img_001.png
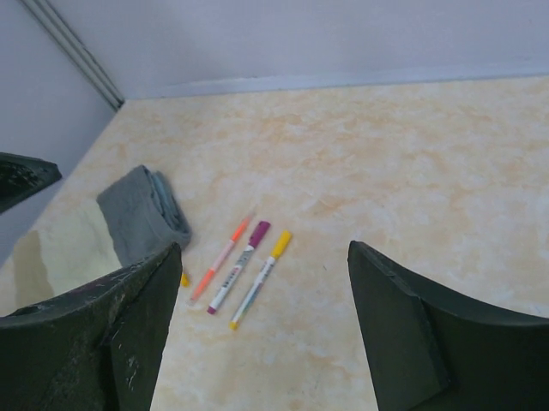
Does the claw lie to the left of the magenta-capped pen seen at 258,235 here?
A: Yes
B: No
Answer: B
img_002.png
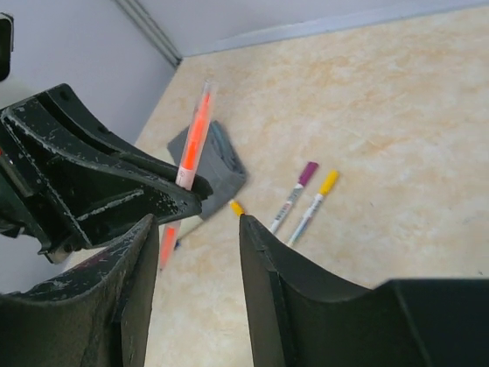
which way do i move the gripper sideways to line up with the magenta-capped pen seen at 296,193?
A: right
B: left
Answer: A
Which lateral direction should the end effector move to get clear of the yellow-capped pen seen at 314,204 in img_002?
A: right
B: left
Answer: B
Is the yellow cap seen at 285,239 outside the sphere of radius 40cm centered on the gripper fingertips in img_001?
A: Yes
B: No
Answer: B
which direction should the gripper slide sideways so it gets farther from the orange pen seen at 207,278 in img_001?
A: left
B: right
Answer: B
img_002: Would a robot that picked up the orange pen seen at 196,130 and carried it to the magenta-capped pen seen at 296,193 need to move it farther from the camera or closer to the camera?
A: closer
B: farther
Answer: B
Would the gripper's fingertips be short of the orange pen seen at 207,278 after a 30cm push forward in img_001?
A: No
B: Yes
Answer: A
